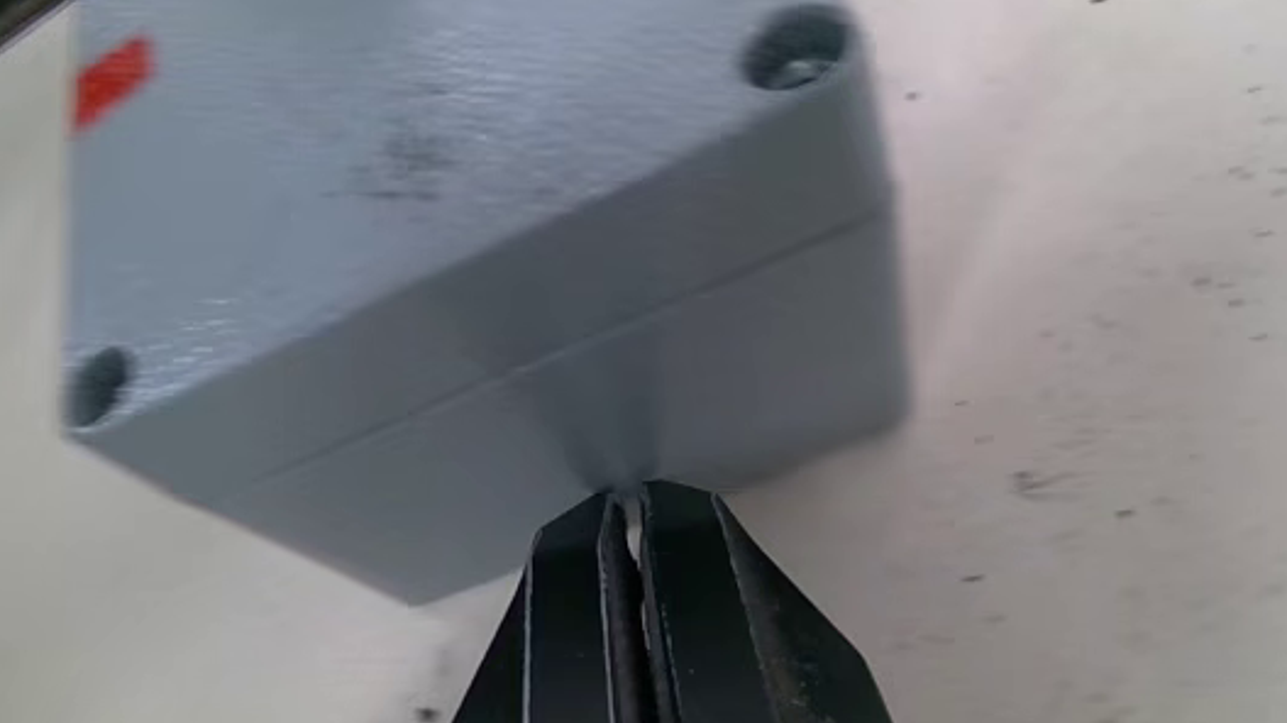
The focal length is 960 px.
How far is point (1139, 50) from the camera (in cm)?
11.9
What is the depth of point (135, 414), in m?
0.072
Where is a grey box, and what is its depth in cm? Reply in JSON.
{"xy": [470, 233], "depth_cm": 6.7}
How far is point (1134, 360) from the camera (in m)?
0.103
